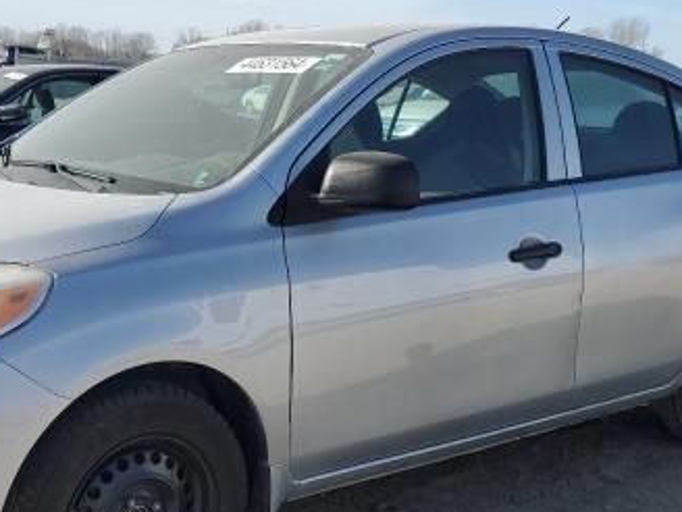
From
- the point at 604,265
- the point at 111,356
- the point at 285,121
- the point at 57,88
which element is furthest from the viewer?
the point at 57,88

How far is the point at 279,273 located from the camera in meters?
3.32

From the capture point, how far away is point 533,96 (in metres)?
4.30

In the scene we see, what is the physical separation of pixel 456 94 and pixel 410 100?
246 millimetres

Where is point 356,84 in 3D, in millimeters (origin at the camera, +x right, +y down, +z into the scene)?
(48, -562, 3721)

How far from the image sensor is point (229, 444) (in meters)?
3.25

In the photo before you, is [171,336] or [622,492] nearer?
[171,336]

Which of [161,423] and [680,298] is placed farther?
[680,298]

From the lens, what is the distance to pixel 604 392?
14.8ft

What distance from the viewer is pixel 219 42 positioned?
178 inches

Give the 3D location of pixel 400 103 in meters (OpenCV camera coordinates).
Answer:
(0.20, -0.52, 3.87)

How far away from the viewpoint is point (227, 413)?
11.1 feet

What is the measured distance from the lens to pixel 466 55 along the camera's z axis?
414 cm

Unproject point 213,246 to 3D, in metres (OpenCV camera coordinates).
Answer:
(-0.37, -0.03, 3.22)

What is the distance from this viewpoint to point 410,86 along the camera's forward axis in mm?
3927

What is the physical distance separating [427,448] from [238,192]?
117 centimetres

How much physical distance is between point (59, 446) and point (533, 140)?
2199 millimetres

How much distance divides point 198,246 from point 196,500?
76cm

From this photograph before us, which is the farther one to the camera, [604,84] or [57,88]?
[57,88]

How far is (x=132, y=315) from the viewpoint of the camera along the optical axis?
2.98m

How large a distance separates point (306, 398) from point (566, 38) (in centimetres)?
199

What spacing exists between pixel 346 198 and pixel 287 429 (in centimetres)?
73

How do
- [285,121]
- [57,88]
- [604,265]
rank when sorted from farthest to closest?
1. [57,88]
2. [604,265]
3. [285,121]
